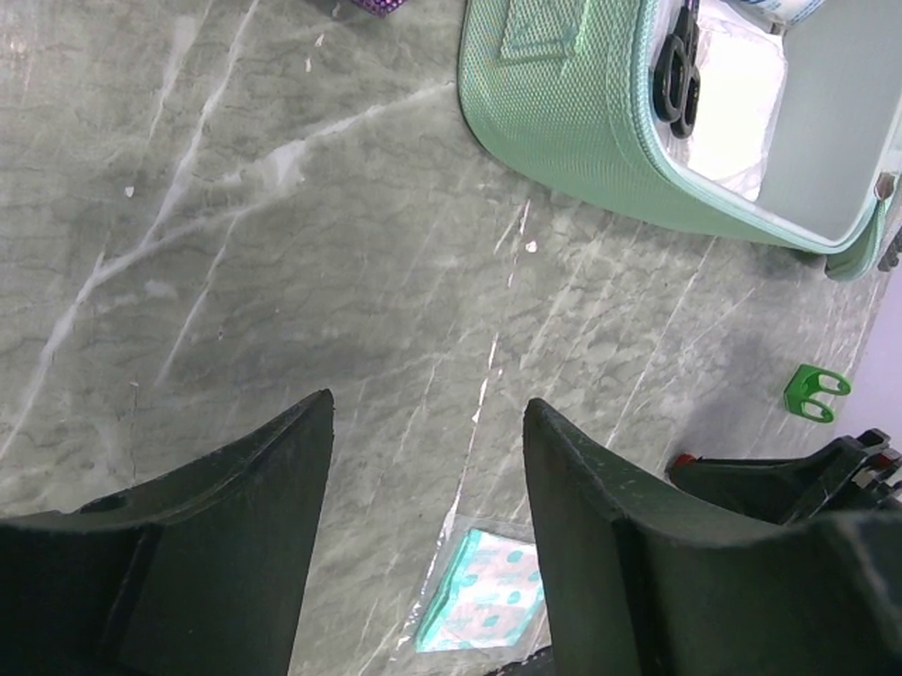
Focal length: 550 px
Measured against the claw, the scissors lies right.
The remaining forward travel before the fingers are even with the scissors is 6.2 in.
